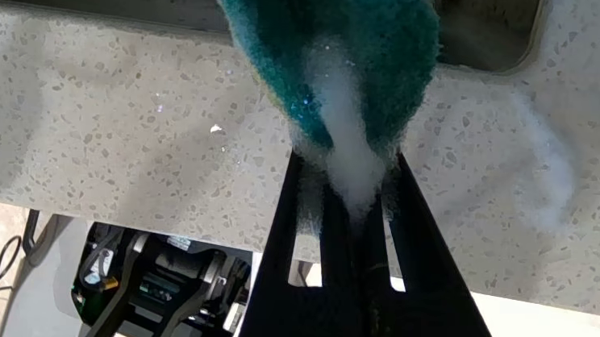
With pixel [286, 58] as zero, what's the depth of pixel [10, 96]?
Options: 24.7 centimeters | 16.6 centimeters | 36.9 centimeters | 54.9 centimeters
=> 16.6 centimeters
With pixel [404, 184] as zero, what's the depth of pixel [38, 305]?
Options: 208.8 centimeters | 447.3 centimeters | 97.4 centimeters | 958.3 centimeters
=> 97.4 centimeters
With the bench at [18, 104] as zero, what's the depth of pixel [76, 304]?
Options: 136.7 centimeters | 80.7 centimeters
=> 80.7 centimeters
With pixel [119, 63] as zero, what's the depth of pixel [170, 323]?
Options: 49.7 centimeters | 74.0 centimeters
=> 74.0 centimeters
